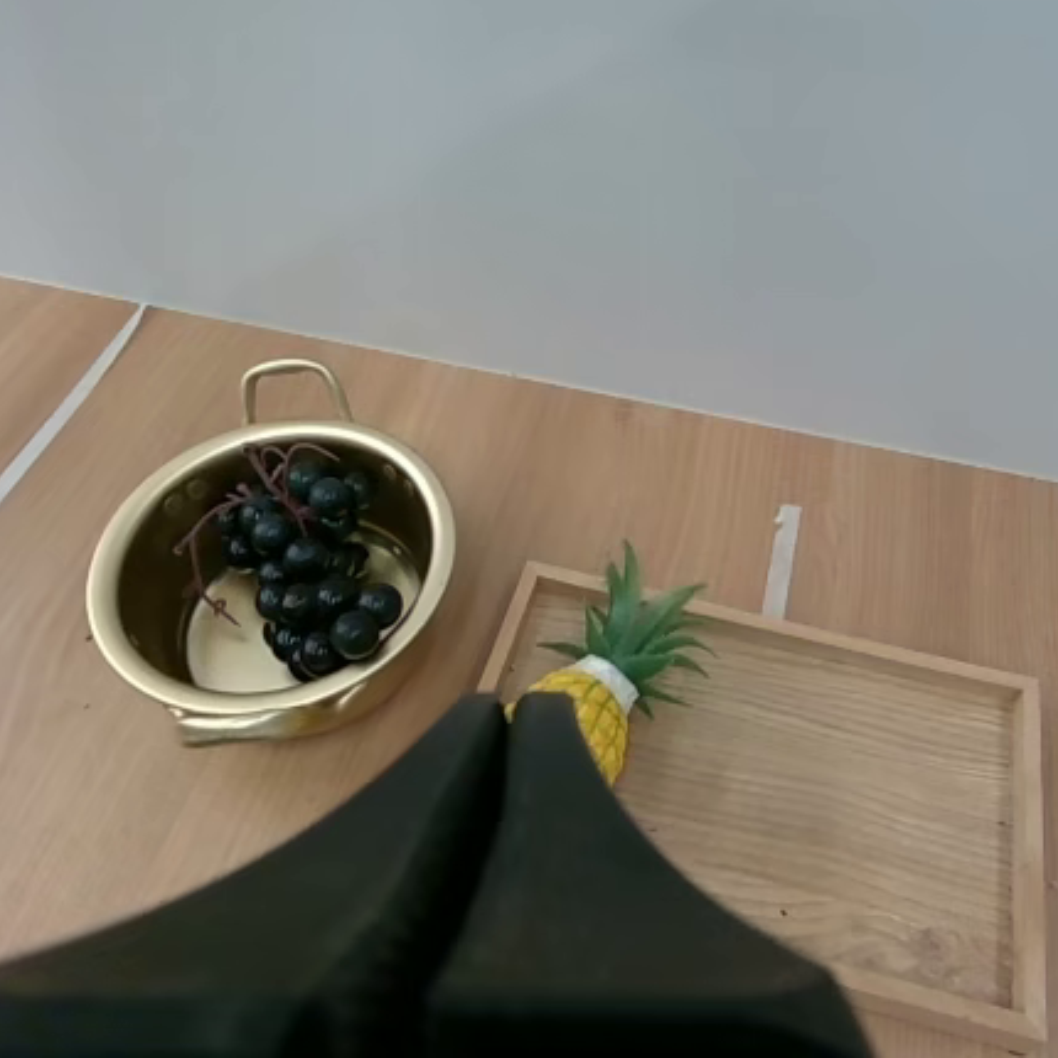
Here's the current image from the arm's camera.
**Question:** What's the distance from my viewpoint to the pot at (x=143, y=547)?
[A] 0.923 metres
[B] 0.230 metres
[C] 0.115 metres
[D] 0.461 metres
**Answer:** [D]

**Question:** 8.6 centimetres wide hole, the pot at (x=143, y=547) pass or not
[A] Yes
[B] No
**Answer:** [B]

